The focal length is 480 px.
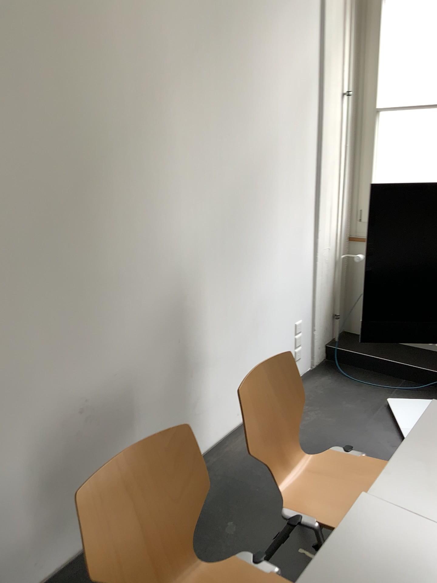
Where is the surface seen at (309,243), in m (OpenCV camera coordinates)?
(0.62, -0.28, 3.27)

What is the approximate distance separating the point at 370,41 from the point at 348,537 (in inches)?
127

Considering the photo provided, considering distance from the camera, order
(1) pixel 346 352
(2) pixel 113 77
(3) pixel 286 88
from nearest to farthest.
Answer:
(2) pixel 113 77 < (3) pixel 286 88 < (1) pixel 346 352

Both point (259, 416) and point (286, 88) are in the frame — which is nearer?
point (259, 416)

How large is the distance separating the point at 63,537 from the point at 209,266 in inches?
53.2

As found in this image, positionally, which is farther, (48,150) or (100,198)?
(100,198)

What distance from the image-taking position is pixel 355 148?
3549 mm

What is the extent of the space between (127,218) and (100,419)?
834 mm

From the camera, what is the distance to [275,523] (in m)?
2.12

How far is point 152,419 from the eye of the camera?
228cm

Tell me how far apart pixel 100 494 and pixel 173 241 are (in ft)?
4.00

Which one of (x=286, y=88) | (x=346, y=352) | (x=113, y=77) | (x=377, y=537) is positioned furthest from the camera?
(x=346, y=352)

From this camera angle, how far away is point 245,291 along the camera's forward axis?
108 inches

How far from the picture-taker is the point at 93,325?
191 cm

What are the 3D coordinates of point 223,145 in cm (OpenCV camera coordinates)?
(3, -68, 238)

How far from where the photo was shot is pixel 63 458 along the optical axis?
6.17 feet

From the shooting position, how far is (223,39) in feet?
7.41

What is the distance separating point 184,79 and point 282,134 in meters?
0.86

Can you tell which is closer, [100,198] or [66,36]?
[66,36]

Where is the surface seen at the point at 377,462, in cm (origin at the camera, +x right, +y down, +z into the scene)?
(63, 69, 190)

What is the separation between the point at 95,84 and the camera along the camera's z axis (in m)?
1.74

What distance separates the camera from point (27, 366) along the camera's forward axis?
1.69 m

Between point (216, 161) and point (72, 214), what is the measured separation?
870 mm
